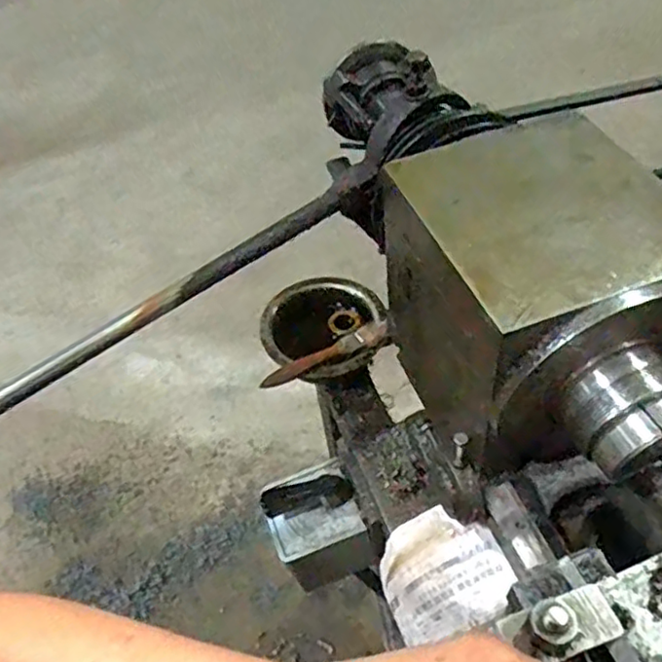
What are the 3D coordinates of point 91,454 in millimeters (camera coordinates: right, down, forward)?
(-593, 304, 1571)

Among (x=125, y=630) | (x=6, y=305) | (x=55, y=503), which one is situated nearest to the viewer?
(x=125, y=630)

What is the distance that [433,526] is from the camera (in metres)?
0.563

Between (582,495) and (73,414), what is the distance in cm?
135.0

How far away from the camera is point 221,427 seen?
61.57 inches

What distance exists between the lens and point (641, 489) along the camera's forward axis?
0.464 metres

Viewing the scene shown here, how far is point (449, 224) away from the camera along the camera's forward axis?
1.328 ft

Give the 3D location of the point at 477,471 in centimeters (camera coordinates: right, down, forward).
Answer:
(10.8, 10.3, 46.8)

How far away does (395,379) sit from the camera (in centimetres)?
70.4

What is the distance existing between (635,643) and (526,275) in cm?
20.2

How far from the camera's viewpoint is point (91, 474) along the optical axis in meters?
1.540

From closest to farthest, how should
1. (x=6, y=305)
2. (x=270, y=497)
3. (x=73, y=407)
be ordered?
1. (x=270, y=497)
2. (x=73, y=407)
3. (x=6, y=305)

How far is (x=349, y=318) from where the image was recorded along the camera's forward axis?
28.18 inches

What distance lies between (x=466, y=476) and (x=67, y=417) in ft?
4.505

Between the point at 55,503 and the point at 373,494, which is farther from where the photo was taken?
the point at 55,503

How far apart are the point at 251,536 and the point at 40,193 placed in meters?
1.674

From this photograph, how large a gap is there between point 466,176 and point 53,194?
7.601 feet

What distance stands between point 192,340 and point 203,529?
562 millimetres

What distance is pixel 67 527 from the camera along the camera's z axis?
142.9cm

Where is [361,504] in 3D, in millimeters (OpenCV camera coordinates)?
(31, 177, 646)

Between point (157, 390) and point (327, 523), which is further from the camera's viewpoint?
point (157, 390)

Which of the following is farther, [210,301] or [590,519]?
[210,301]

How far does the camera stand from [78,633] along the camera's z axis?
289 millimetres
